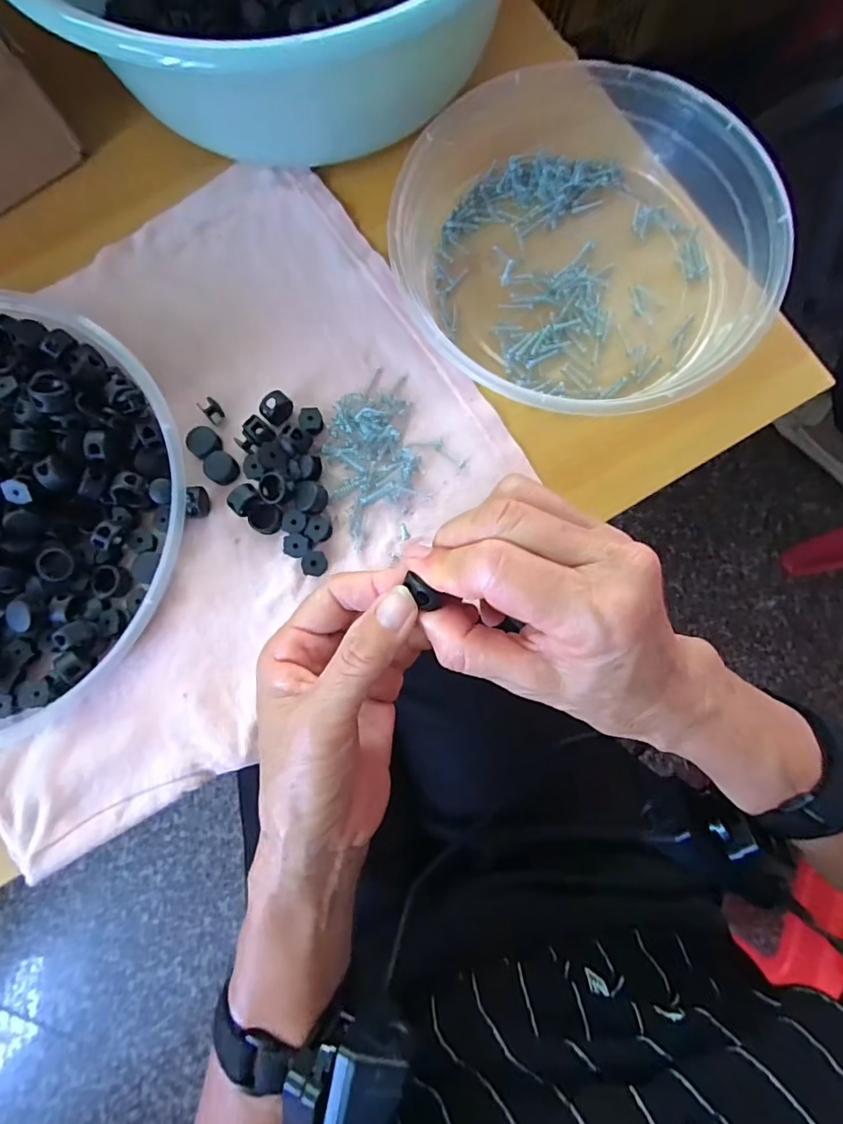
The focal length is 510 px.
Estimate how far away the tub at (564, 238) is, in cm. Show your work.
Edge pixels: (386, 231), (793, 231)
Physical size ~ 22.7 cm
Size in pixels = 793 - 386 = 407 px
Depth = focal length * physical size / size in pixels = 510 * 22.7 / 407 = 28.4 cm
